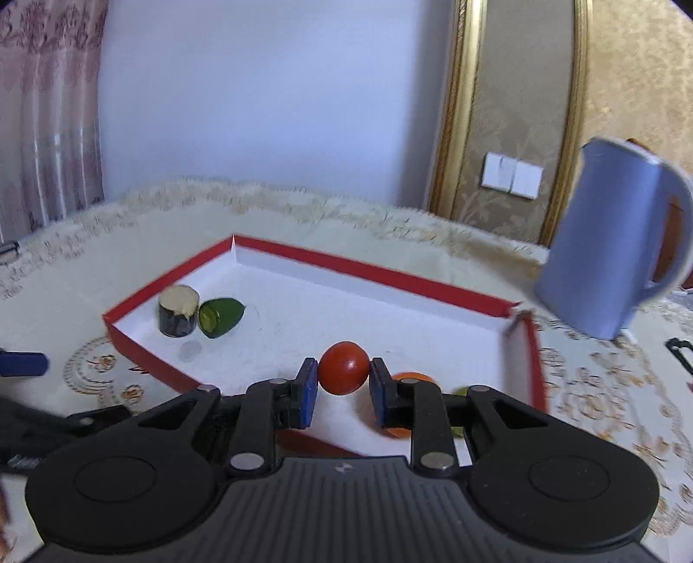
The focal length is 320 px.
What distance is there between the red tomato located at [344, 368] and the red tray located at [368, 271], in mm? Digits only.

192

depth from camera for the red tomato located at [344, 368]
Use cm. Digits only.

12.9

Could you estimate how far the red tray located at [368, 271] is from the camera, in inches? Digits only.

12.3

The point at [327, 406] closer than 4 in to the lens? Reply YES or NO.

NO

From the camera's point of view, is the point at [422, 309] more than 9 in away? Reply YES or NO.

YES

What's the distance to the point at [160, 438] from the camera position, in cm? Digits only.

5.8

